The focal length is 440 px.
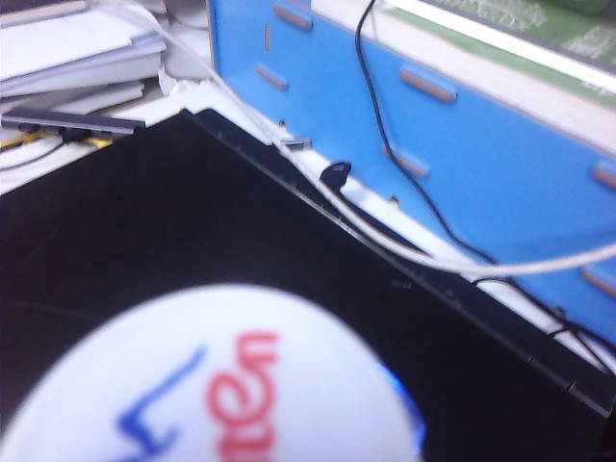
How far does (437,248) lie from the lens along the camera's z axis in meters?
0.319

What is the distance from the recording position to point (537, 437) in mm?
221

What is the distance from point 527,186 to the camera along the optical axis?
26.7cm

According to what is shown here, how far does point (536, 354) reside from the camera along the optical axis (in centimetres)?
25.4

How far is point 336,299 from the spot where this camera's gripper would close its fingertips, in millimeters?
173

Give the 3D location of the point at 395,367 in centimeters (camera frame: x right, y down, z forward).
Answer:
(4.5, 7.5, 24.0)

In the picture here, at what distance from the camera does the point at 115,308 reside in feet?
0.827

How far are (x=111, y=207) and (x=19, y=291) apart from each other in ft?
0.256

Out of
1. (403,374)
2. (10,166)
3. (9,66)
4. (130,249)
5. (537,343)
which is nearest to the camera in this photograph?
(403,374)

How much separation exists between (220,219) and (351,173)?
0.129 meters

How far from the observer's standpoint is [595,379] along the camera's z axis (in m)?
0.246

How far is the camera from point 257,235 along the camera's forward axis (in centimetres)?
29.8

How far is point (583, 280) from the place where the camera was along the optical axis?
27.0cm

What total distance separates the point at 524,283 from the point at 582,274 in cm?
4.1

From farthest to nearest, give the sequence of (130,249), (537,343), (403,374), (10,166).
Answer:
(10,166) → (130,249) → (537,343) → (403,374)

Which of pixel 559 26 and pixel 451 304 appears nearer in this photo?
pixel 451 304

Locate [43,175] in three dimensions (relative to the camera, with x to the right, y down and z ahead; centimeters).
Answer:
(-19.9, -4.0, 32.4)

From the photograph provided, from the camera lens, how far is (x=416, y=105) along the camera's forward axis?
300mm

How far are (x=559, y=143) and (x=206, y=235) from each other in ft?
0.722

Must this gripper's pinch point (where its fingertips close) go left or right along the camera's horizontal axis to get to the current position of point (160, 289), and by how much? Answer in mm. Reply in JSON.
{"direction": "left", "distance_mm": 83}

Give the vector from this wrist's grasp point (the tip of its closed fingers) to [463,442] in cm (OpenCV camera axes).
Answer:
(8.3, 6.7, 12.0)

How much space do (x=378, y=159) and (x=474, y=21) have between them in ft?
0.376

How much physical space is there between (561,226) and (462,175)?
0.224 feet

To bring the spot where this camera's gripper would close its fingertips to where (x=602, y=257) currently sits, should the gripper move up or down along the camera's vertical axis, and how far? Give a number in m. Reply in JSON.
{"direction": "up", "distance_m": 0.023}

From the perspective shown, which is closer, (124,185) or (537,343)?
(537,343)

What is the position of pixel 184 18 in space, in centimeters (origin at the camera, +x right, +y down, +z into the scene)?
(-15.6, -25.5, 53.1)

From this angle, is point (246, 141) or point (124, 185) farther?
point (246, 141)
